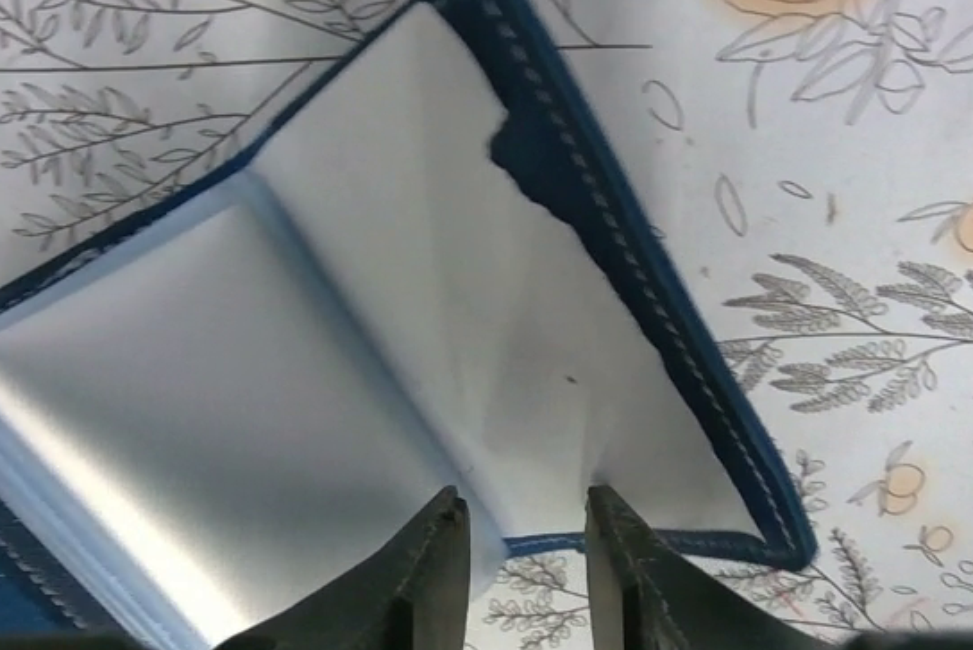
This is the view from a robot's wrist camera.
Q1. If you want to line up with the card holder at <383, 321>, is it a left or a right move?
A1. Left.

Q2. Does the TCP fall short of the card holder at <383, 321> after 17 millimetres along its heading?
A2. Yes.

